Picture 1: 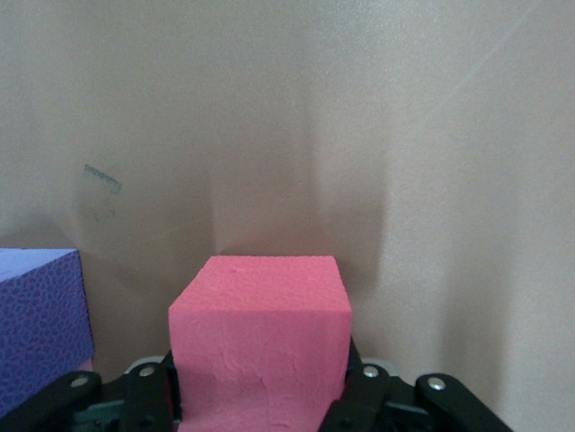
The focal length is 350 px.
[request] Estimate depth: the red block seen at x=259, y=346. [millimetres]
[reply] 112
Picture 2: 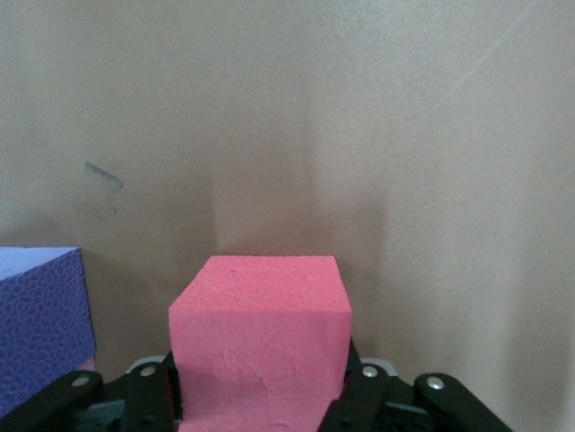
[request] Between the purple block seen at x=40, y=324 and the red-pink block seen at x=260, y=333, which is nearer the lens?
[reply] red-pink block
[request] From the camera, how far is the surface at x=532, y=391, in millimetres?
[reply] 174
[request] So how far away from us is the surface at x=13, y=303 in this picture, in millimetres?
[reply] 136
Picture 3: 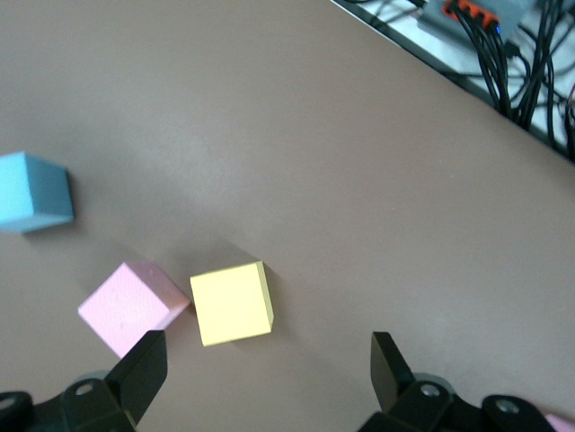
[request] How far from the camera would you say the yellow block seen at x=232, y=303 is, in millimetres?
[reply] 304
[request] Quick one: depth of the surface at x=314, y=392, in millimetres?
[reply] 358
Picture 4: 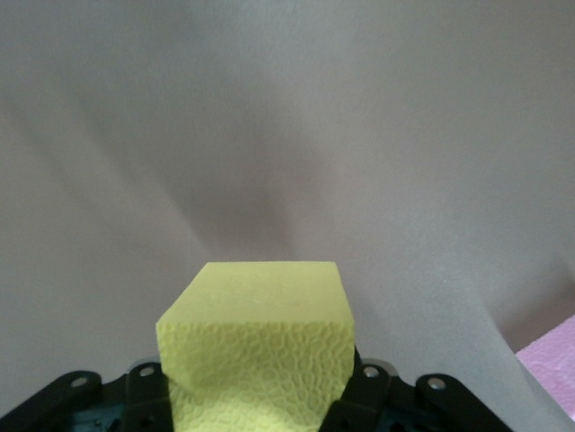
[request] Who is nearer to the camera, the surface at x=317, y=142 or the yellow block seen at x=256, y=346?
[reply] yellow block seen at x=256, y=346
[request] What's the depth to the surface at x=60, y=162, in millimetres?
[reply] 263
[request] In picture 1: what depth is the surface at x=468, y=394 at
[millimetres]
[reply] 101
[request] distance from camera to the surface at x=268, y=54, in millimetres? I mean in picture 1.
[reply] 150
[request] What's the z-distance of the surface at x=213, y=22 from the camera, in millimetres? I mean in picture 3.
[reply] 388
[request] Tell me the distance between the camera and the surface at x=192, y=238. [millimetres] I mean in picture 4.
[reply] 263
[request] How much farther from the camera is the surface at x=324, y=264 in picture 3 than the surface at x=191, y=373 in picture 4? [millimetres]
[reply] 257
